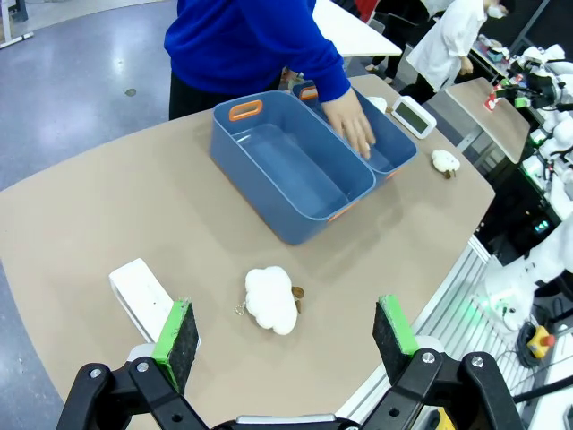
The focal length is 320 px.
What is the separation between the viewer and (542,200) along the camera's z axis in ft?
4.824

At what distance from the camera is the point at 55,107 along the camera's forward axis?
1.578 metres

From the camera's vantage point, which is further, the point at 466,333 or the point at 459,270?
the point at 459,270

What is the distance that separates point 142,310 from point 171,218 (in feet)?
0.629

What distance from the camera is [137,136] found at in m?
0.563

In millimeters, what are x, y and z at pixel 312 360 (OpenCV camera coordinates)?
(38, 207, 448)

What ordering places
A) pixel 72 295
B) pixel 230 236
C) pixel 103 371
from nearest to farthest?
1. pixel 103 371
2. pixel 72 295
3. pixel 230 236

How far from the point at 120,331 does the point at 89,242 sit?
0.145 m

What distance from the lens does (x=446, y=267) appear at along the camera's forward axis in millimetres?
651

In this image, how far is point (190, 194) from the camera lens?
53.4 cm

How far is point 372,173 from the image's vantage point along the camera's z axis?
0.574m

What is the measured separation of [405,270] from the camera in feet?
1.980

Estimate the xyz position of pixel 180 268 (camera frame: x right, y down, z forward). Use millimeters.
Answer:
(-156, 71, 460)

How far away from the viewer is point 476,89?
6.429 feet

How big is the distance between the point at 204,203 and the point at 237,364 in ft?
0.869

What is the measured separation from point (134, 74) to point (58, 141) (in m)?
0.772

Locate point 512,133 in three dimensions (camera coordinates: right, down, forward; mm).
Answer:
(1502, -570, 1735)

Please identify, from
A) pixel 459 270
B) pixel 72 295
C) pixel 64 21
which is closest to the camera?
pixel 72 295

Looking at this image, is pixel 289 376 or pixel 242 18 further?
pixel 242 18

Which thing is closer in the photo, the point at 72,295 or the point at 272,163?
the point at 72,295

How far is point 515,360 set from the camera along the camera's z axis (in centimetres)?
75.0

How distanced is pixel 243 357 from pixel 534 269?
2.622 feet

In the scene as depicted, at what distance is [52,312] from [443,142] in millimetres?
1103
